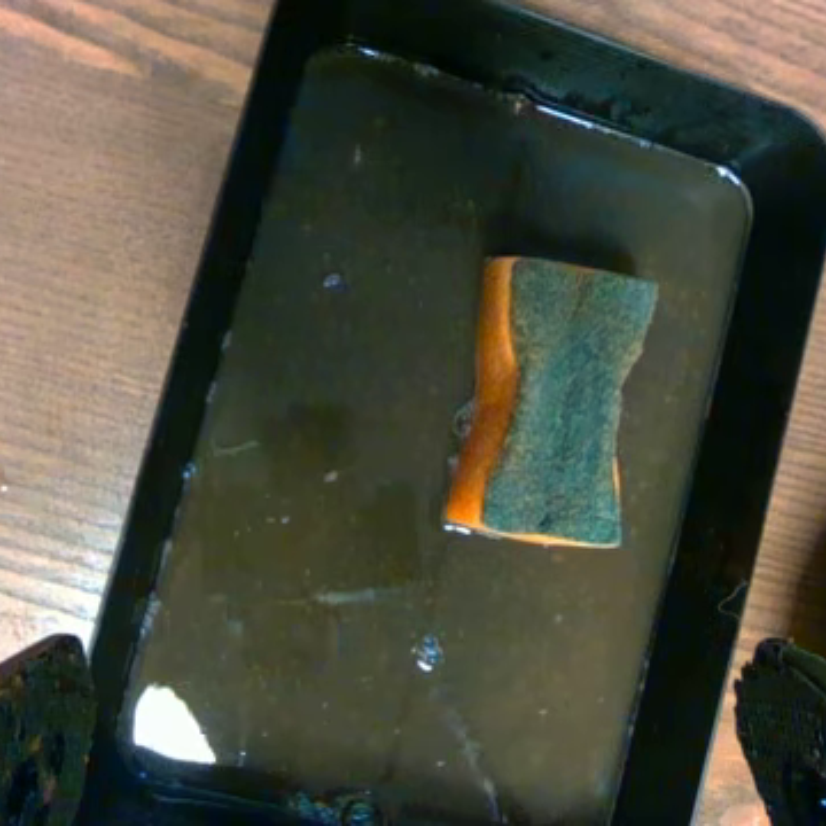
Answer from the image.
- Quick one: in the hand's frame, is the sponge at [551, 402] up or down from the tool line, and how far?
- 2.7 centimeters down
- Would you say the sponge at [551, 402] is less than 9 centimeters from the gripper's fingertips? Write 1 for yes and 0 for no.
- 0
